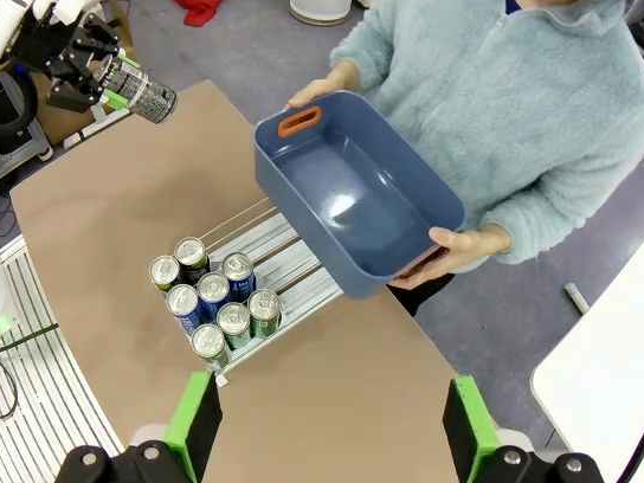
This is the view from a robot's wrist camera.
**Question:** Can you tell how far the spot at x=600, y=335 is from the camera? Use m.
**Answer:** Looks like 0.863 m.

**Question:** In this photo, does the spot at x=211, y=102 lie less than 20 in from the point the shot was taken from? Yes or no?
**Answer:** no

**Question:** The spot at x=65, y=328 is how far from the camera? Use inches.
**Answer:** I'd say 28.7 in.

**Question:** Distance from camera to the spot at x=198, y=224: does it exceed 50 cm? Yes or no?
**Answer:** yes

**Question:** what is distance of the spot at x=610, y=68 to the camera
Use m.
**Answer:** That's 0.440 m.

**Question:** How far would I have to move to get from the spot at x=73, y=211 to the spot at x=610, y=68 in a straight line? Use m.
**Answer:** About 1.026 m, straight-line.

